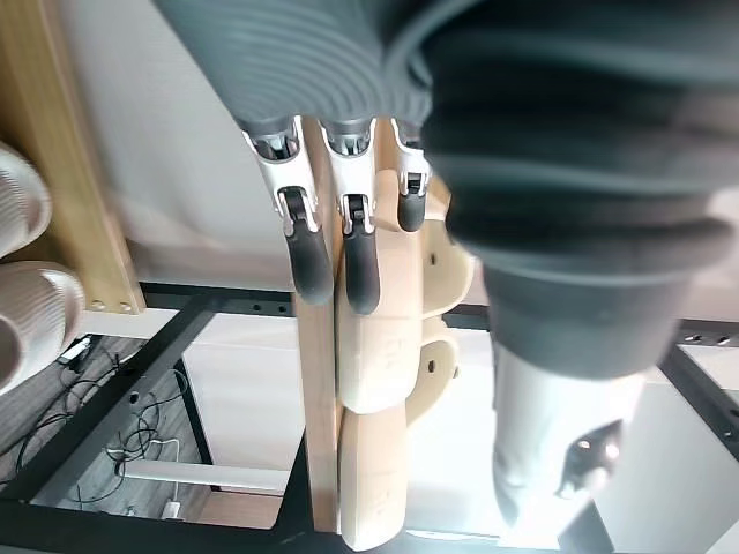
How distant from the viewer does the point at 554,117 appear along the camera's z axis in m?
0.04

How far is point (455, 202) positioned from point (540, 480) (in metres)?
0.05

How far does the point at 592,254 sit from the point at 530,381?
1.03 inches

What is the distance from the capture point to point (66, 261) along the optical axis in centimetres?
36.9

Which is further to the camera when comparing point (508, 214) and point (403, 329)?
point (403, 329)

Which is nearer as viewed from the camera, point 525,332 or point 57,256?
point 525,332

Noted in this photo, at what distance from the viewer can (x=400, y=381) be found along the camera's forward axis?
135mm

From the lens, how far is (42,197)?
325 mm

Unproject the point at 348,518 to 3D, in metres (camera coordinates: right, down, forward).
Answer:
(-0.014, 0.099, 0.150)

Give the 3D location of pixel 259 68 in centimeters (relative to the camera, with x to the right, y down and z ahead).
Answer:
(-2.1, -3.8, 6.1)

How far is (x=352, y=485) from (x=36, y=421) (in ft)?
3.56

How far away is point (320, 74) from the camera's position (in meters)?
0.06

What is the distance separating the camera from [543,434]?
6.1 centimetres

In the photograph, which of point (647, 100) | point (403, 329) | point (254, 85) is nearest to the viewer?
point (647, 100)

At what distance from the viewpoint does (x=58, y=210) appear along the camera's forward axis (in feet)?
1.11

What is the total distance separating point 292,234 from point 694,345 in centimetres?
62.9

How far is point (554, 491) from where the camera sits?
0.210ft

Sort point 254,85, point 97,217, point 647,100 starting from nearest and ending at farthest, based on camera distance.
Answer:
point 647,100 → point 254,85 → point 97,217

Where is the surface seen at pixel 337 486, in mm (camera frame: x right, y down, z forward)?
(-19, 88, 156)

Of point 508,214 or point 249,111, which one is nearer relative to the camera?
point 508,214

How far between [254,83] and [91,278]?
0.43 meters

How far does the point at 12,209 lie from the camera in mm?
304
